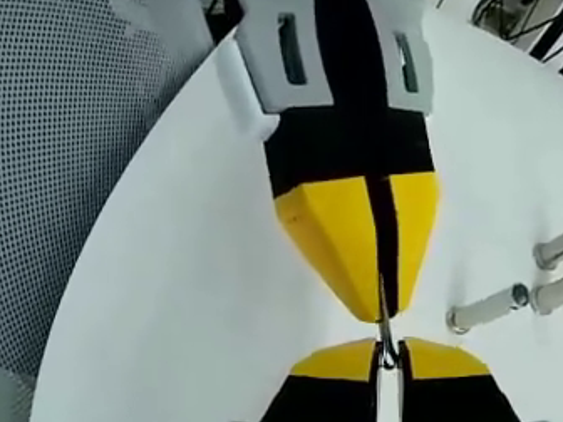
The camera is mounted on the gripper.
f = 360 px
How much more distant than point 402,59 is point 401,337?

0.076 m

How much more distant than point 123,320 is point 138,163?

0.046 m

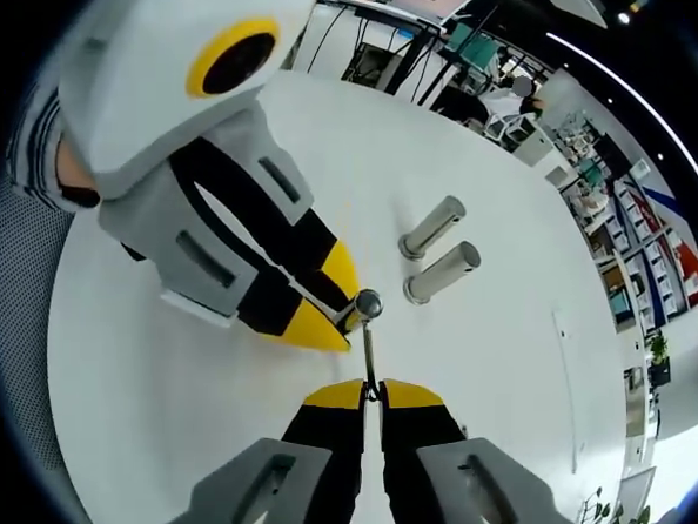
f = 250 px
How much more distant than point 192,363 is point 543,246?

0.238 m

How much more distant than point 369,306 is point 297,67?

1.228 m

